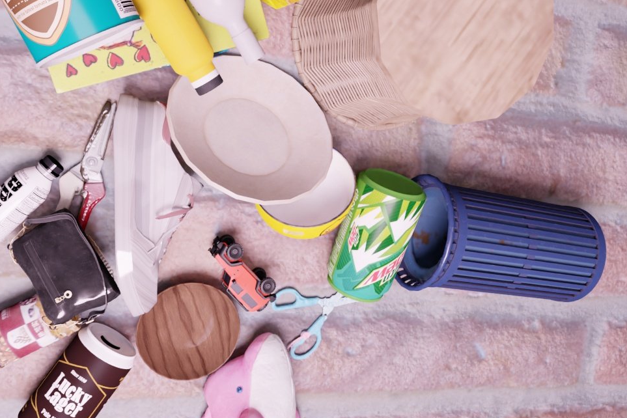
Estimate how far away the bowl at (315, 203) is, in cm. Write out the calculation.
Endpoints: (269, 226), (351, 167)
True size ≈ 11.7 cm
Apparent size = sqrt((351 - 269)^2 + (226 - 167)^2) = 101 px
Focal length ≈ 600 px
Depth = focal length * true size / apparent size = 600 * 11.7 / 101 = 69.5 cm
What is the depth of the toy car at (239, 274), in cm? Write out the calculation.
Endpoints: (214, 238), (273, 301)
True size ≈ 10.1 cm
Apparent size = sqrt((273 - 214)^2 + (301 - 238)^2) = 86 px
Depth = focal length * true size / apparent size = 600 * 10.1 / 86 = 70.5 cm
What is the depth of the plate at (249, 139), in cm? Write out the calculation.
Endpoints: (169, 130), (329, 130)
True size ≈ 17.4 cm
Apparent size = 329 - 169 = 160 px
Depth = focal length * true size / apparent size = 600 * 17.4 / 160 = 65.2 cm
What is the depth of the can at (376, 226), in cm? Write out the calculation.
Endpoints: (396, 173), (352, 299)
True size ≈ 15.9 cm
Apparent size = sqrt((396 - 352)^2 + (299 - 173)^2) = 133 px
Depth = focal length * true size / apparent size = 600 * 15.9 / 133 = 71.7 cm
